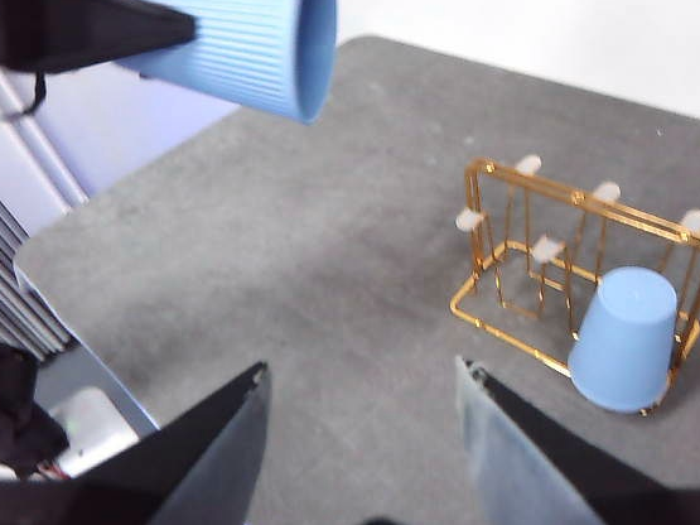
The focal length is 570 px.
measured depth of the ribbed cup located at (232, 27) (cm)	25.8
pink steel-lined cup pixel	Not found.
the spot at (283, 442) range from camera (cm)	57.1
